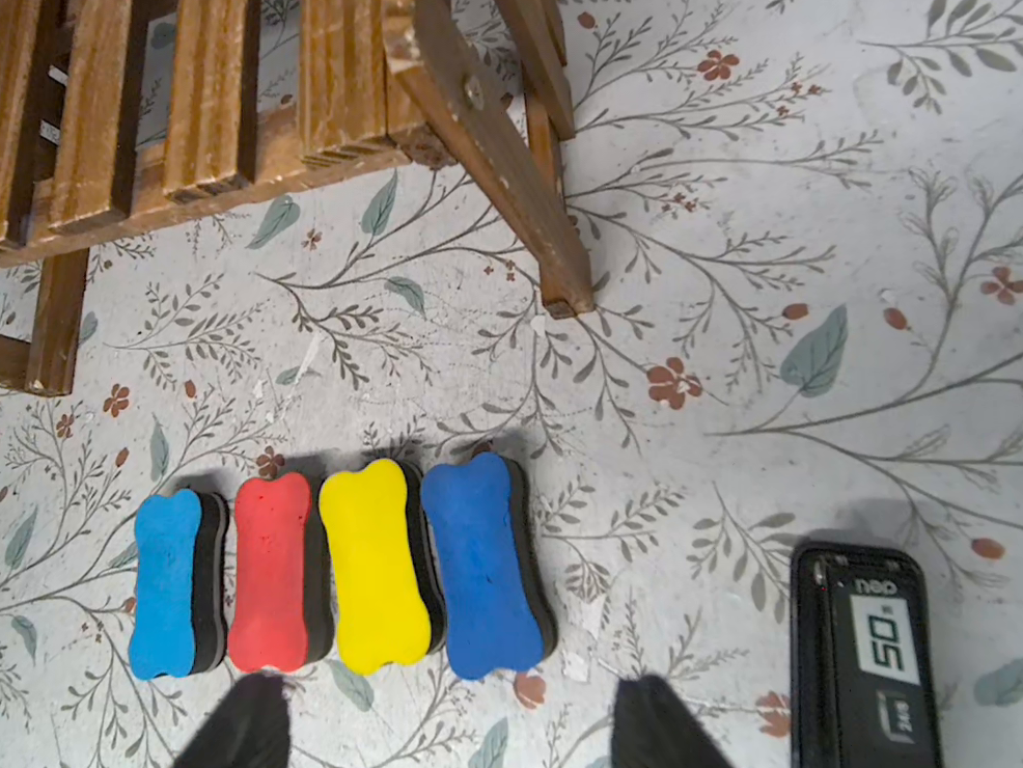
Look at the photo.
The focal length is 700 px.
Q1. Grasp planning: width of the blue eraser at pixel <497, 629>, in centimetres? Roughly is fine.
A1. 3 centimetres.

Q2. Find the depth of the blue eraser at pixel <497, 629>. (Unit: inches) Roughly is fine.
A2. 10 inches.

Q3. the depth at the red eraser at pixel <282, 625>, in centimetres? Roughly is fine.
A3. 28 centimetres.

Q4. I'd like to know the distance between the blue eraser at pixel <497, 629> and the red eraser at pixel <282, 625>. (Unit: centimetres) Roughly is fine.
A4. 9 centimetres.

